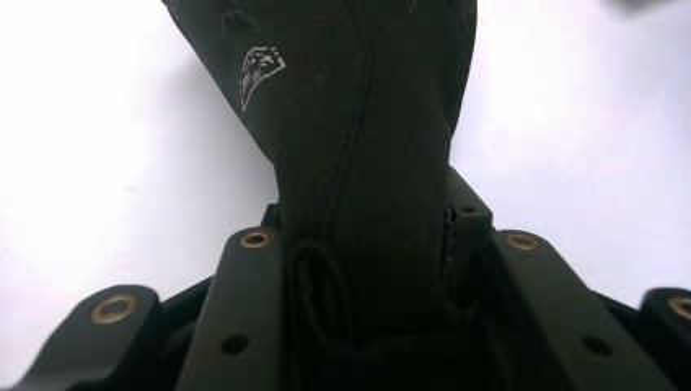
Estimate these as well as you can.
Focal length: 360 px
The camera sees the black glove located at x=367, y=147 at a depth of 7.5 centimeters.
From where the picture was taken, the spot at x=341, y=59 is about 7.8 centimeters away.
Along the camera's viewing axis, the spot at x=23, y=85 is 14.3 centimeters out.
